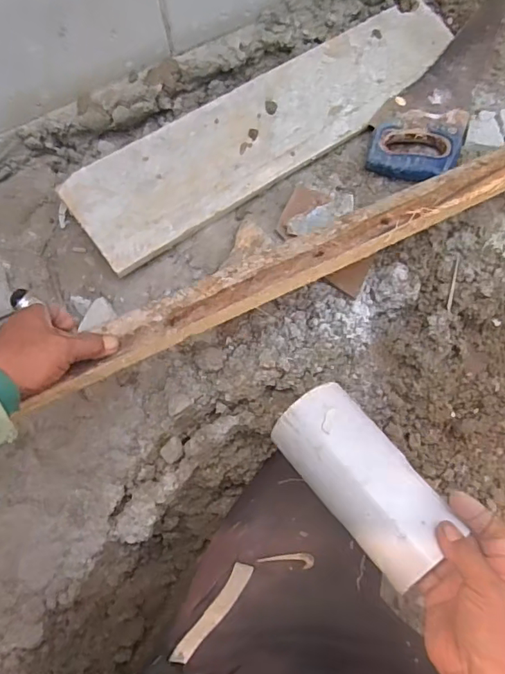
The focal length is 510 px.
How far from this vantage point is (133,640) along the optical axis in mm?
690

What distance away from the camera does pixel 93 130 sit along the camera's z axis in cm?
76.2

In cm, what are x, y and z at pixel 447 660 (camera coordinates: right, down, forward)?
(15.3, 25.4, 39.7)

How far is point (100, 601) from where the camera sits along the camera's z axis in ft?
2.08

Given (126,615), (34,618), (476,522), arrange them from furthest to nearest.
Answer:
(126,615), (34,618), (476,522)

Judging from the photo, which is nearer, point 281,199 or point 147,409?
point 147,409

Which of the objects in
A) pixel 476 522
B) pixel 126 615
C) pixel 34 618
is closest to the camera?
pixel 476 522

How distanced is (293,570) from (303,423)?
15.4 cm

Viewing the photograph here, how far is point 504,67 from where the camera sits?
0.83m

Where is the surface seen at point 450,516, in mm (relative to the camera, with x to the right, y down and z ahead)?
(175, 159, 449)

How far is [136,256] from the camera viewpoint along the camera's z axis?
2.270 feet

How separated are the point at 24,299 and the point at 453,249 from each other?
0.56m

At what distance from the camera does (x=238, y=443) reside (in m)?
0.67

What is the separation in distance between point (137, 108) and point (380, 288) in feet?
1.46

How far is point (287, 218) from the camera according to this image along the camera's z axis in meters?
0.71

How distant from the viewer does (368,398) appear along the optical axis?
0.74 m

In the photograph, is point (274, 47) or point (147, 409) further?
point (274, 47)

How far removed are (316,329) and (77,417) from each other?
1.081 feet

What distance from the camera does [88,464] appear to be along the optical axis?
639mm

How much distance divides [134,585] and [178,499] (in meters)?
0.14

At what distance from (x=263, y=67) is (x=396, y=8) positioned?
25.0 cm

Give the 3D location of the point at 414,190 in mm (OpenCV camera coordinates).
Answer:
(202, -183, 630)
